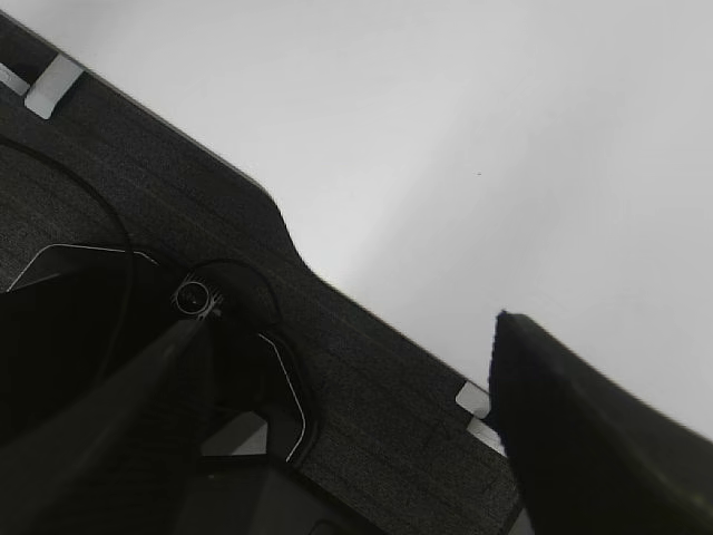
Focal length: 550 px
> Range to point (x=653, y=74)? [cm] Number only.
29.7
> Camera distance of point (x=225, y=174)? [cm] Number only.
94.1
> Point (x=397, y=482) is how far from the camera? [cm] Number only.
85.9
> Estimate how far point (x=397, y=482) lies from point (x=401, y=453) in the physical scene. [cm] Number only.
4.4
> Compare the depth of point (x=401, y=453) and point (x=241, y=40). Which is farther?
point (x=401, y=453)
